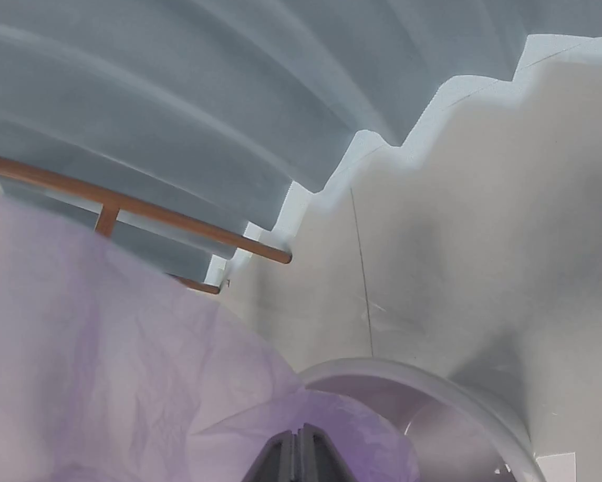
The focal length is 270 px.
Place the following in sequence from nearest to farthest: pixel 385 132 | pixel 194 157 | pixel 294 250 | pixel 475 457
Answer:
pixel 475 457, pixel 385 132, pixel 194 157, pixel 294 250

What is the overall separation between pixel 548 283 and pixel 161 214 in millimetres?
594

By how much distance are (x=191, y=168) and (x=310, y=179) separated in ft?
0.806

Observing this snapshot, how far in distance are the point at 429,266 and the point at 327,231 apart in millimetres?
248

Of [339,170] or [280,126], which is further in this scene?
[339,170]

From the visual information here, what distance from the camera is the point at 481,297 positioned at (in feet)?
1.013

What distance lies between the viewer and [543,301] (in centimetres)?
24.8

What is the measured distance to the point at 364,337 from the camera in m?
0.415

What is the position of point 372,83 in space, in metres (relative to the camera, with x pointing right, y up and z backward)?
(0.106, 0.243, -0.390)

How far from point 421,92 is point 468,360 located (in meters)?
0.440

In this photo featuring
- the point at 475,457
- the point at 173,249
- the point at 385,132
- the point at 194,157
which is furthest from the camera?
the point at 173,249

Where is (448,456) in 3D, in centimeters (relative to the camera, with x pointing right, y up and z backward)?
(19.0, -26.2, -24.4)

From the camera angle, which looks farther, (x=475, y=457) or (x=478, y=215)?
(x=478, y=215)

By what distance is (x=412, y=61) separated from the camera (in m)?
0.405

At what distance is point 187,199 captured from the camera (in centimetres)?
65.4

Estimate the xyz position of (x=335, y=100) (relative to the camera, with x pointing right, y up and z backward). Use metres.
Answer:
(0.063, 0.261, -0.484)

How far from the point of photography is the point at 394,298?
1.325 feet

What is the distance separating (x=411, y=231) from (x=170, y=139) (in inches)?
18.90

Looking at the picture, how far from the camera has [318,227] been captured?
609 millimetres

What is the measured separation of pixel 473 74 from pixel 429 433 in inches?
22.57

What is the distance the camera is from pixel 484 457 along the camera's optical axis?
216mm

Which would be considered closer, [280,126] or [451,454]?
[451,454]

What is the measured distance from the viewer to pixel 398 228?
0.450m
